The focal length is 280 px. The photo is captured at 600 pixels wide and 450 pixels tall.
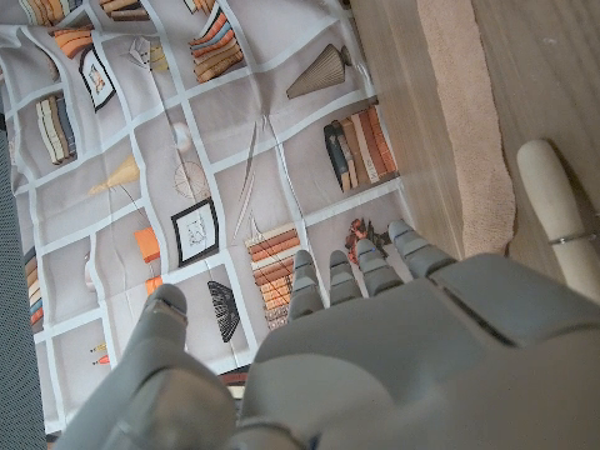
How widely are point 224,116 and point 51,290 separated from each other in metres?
0.52

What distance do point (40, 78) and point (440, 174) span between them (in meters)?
0.93

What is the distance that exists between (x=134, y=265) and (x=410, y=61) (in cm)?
59.6

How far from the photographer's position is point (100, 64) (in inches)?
24.42

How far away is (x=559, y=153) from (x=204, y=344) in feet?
1.85

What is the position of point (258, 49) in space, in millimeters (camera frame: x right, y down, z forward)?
(-87, -336, 589)

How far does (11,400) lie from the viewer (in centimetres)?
92.9

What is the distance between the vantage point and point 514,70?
165 millimetres

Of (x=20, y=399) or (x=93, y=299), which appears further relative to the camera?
(x=20, y=399)

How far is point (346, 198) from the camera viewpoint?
518 mm

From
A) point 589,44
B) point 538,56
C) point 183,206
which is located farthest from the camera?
point 183,206

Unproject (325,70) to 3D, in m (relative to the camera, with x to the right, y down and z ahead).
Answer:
(0.049, -0.271, 0.539)

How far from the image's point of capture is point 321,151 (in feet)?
1.74

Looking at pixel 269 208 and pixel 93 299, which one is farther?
pixel 93 299

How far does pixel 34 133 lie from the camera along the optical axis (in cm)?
67.4

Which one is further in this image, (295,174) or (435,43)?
(295,174)

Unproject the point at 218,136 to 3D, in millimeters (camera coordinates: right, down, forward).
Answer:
(-166, -164, 570)

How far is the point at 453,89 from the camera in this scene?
0.763 ft

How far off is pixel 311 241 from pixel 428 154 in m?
0.25

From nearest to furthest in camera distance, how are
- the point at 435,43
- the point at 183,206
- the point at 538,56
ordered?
1. the point at 538,56
2. the point at 435,43
3. the point at 183,206

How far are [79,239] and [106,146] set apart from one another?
19.8cm

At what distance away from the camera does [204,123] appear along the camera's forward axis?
570 millimetres

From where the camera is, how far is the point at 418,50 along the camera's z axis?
0.958ft
